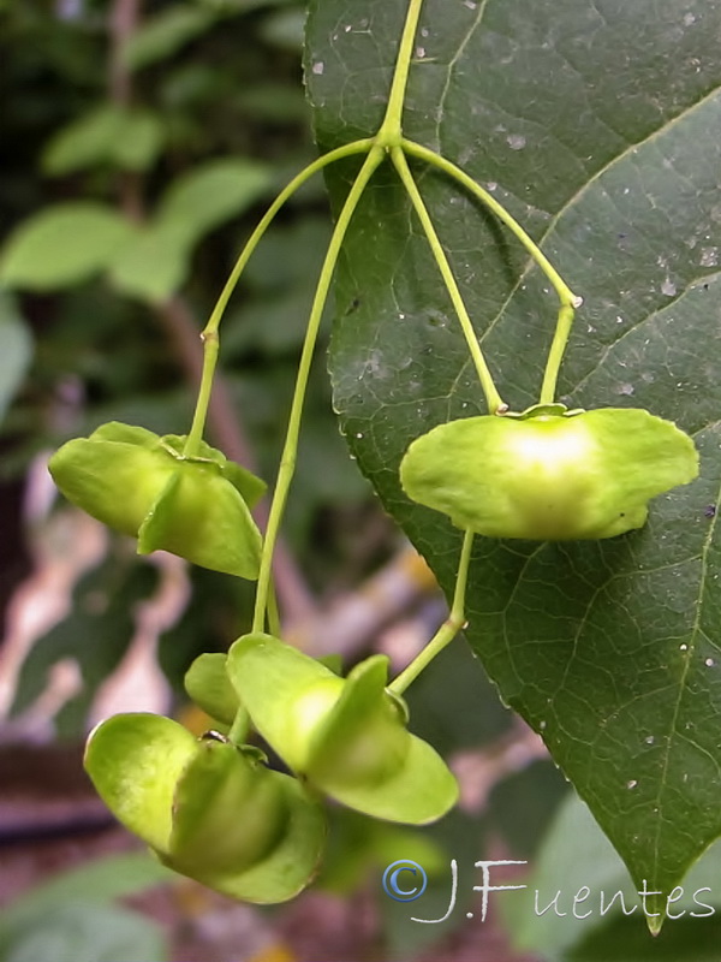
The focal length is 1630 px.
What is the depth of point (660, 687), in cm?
11.9
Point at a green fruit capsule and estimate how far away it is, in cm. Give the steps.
Position in the image: (549, 471)
Endpoints: (400, 479), (696, 464)
Apparent span = √((696 - 400)² + (479 - 464)²) = 296 px
Actual span ≈ 2.0 cm
Depth = focal length · actual span / apparent span = 1630 · 2.0 / 296 = 11.0 cm
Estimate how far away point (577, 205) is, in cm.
12.5
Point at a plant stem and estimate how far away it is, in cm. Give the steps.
Position in the image: (303, 381)
Endpoints: (252, 627), (375, 147)
Apparent span = √((375 - 252)² + (627 - 147)²) = 496 px
Actual span ≈ 3.8 cm
Depth = focal length · actual span / apparent span = 1630 · 3.8 / 496 = 12.5 cm
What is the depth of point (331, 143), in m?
0.13
